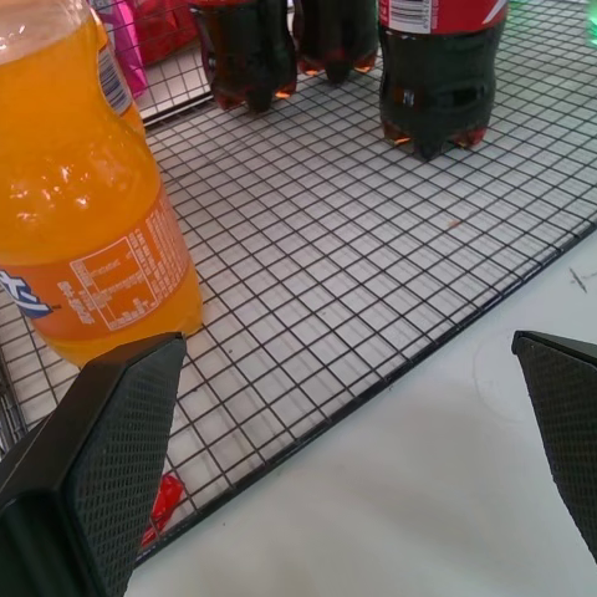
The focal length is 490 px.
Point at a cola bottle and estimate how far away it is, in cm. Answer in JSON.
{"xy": [438, 67], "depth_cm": 23.4}
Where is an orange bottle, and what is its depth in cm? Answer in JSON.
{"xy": [44, 187], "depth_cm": 13.9}
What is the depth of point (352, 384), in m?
0.180
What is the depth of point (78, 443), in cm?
6.3
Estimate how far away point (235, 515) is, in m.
0.153
